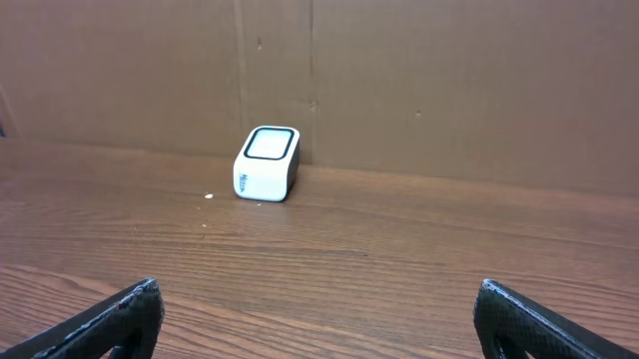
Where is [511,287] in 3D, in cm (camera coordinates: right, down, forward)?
(21.4, 12.0, 35.2)

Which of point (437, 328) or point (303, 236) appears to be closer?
point (437, 328)

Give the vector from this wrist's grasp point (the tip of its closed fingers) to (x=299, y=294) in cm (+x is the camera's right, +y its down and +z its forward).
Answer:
(-1.8, 8.9, 24.8)

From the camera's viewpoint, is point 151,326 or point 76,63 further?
point 76,63

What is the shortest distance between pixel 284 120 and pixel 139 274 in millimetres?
378

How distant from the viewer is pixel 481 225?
461 mm

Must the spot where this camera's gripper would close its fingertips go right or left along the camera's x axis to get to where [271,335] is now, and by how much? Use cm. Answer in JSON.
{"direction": "left", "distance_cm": 4.2}

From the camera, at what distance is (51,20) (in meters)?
0.672

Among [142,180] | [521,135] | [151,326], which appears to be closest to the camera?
[151,326]

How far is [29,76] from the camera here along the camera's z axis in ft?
2.436

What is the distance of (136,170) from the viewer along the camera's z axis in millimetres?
638

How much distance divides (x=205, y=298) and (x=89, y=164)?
0.506 meters

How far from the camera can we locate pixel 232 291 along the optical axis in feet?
1.134

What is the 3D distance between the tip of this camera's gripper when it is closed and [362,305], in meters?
0.257

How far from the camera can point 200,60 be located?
630 mm

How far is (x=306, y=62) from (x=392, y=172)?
10.32 inches

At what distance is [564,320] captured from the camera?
6.7 cm

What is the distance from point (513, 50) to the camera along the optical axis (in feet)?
1.646

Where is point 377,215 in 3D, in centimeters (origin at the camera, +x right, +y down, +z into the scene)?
(9.2, 5.7, 48.5)

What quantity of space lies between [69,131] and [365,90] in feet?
2.355

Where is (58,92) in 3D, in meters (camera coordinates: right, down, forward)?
(-0.597, -0.199, 0.741)

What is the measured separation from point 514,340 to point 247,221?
0.420m

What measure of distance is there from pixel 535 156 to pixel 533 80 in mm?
130

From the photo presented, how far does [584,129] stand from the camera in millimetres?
522

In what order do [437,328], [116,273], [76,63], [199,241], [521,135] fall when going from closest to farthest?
[437,328], [116,273], [199,241], [521,135], [76,63]

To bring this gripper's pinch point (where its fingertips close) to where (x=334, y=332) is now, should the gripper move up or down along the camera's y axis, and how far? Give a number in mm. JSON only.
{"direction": "down", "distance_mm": 109}

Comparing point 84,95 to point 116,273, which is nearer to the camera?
point 116,273
